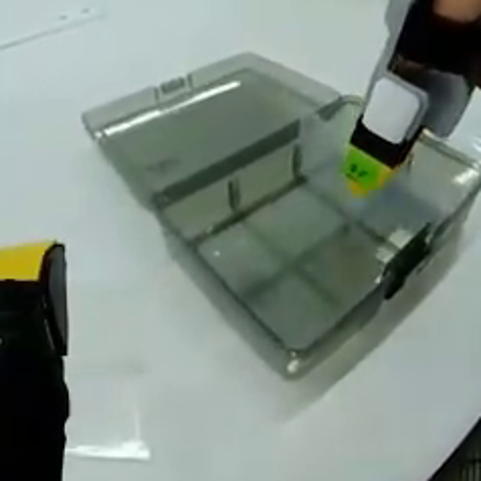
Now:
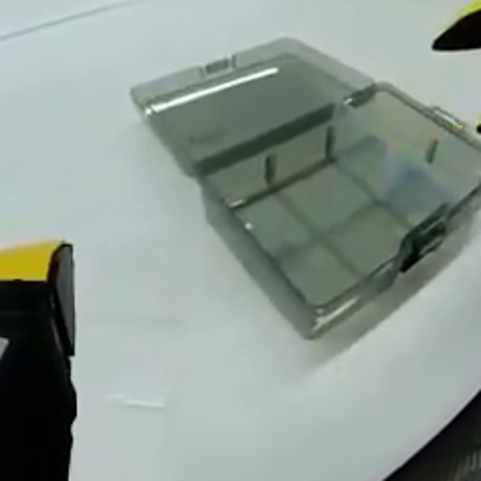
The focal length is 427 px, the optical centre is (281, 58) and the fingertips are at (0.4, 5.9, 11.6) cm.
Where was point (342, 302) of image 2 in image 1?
[321, 336]
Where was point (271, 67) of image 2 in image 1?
[231, 82]
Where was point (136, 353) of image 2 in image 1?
[108, 403]
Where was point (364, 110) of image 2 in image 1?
[332, 124]
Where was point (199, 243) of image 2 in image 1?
[161, 281]
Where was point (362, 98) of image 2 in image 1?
[329, 112]
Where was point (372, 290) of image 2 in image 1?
[355, 321]
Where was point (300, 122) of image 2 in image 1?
[265, 141]
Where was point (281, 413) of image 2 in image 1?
[265, 461]
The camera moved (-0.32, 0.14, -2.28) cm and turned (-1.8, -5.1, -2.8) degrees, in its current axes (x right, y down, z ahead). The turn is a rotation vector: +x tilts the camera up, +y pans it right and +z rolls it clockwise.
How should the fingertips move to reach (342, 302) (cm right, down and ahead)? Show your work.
In image 1: (321, 336)
Lens distortion: too large to triangulate
Depth by eye: about 17.6 cm
Right of the camera: about 2.9 cm
Down from the camera: about 11.5 cm
From the fingertips = (right, down, depth) - fingertips = (2.9, 11.5, 17.6) - (0.4, 5.9, 11.6) = (2.5, 5.6, 6.0) cm
Between the fingers? no
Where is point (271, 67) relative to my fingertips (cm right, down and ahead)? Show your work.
In image 1: (231, 82)
Lens distortion: small
Corrected for the turn = (231, 82) rotated by (1.8, 5.1, 2.8) degrees = (268, 67)
Parallax in x = 268 - 271 = -3 px, too small to triangulate
Depth by eye: about 37.7 cm
Right of the camera = (x - centre x) * depth / focal length = (271 - 281) * 37.7 / 427 = -0.9 cm
Down from the camera = (y - centre y) * depth / focal length = (67 - 58) * 37.7 / 427 = 0.8 cm
From the fingertips = (right, down, depth) - fingertips = (-0.9, 0.8, 37.7) - (0.4, 5.9, 11.6) = (-1.3, -5.1, 26.1) cm
Between the fingers? no
